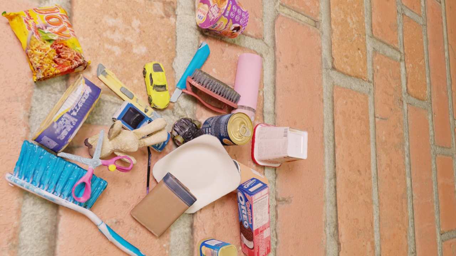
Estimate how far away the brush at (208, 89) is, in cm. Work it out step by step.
Opposite edges: (186, 78), (237, 107)
Actual size across the line of sight ≈ 14.0 cm
Apparent size = √((237 - 186)² + (107 - 78)²) = 59 px
Focal length ≈ 330 px
Depth = focal length · actual size / apparent size = 330 · 14.0 / 59 = 78.3 cm
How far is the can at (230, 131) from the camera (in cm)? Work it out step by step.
Opposite edges: (204, 133), (253, 125)
Actual size across the line of sight ≈ 11.8 cm
Apparent size = √((253 - 204)² + (133 - 125)²) = 50 px
Depth = focal length · actual size / apparent size = 330 · 11.8 / 50 = 77.9 cm
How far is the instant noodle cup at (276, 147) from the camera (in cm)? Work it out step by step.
Opposite edges: (251, 145), (307, 145)
Actual size across the line of sight ≈ 14.9 cm
Apparent size = 307 - 251 = 56 px
Depth = focal length · actual size / apparent size = 330 · 14.9 / 56 = 87.8 cm
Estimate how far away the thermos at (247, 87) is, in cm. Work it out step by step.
Opposite edges: (251, 53), (242, 112)
Actual size across the line of sight ≈ 15.9 cm
Apparent size = √((251 - 242)² + (112 - 53)²) = 60 px
Depth = focal length · actual size / apparent size = 330 · 15.9 / 60 = 87.5 cm
